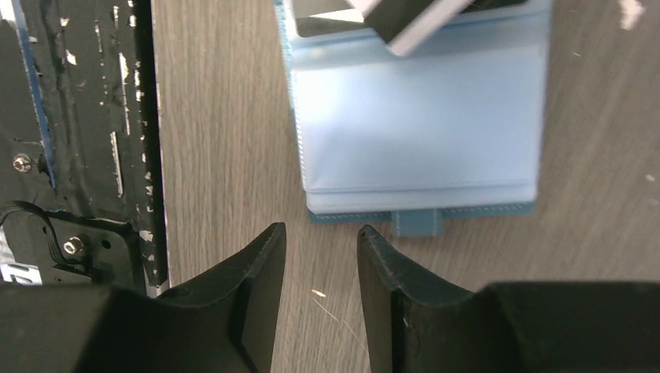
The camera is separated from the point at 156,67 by 16.3 cm.
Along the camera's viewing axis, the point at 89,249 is 20.6 cm out.
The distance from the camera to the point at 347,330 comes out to 20.3 cm.
